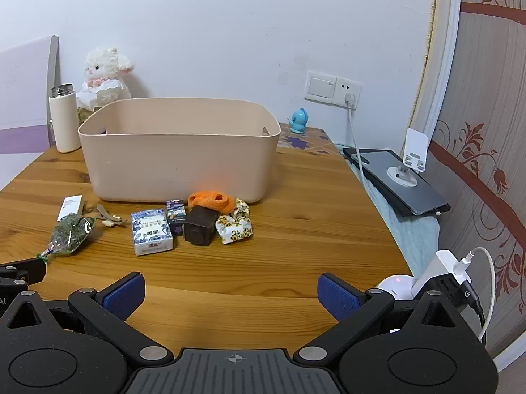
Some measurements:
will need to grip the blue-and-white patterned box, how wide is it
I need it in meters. 0.046 metres
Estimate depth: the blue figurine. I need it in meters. 0.689 metres
